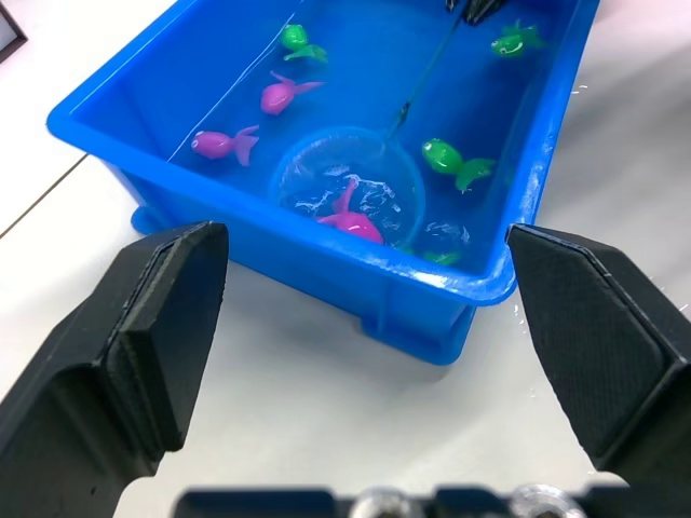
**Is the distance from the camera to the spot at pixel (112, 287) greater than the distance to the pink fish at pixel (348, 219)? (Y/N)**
N

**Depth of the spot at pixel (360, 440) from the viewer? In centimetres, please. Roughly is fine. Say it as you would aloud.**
nineteen centimetres

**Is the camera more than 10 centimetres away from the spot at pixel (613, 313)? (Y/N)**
N

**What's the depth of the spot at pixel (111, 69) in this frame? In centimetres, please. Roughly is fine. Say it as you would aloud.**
nineteen centimetres

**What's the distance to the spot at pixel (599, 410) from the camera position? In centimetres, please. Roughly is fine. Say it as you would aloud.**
seven centimetres

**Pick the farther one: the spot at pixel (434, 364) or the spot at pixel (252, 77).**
the spot at pixel (252, 77)

